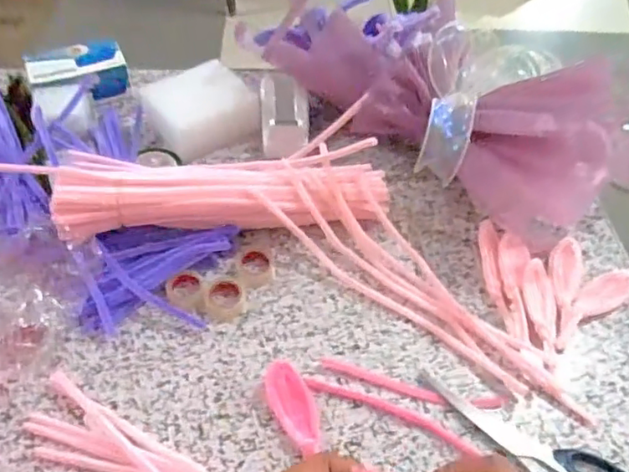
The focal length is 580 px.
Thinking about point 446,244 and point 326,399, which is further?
point 446,244

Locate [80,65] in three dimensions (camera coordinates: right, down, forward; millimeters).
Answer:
(-264, -192, 654)

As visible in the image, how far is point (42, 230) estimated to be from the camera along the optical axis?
1.646 ft

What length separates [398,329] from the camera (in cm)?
50.3

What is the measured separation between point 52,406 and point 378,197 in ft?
1.072

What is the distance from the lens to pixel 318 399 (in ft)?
1.499

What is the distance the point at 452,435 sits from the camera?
1.455 feet

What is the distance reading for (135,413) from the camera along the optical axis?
0.441 m

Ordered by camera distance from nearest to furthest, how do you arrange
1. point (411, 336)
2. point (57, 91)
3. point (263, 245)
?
point (411, 336) < point (263, 245) < point (57, 91)

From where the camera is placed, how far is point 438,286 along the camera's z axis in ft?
1.728

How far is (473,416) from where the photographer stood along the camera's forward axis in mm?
455

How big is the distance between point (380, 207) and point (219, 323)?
18.1 cm

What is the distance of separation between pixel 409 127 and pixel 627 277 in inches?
9.90

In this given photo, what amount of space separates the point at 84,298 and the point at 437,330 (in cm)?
30.2

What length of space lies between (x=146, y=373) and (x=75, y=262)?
0.112 meters

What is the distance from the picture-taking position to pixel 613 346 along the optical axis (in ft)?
1.648

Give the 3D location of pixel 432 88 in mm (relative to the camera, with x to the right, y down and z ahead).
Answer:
(120, -150, 592)

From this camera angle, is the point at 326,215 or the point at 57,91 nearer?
the point at 326,215

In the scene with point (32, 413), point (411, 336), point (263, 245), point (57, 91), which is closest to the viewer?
point (32, 413)

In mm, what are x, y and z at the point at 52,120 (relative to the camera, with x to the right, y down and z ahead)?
(-253, -111, 558)

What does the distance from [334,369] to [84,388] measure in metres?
0.197

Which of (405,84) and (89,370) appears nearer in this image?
(89,370)

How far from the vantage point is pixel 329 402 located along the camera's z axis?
45.7cm
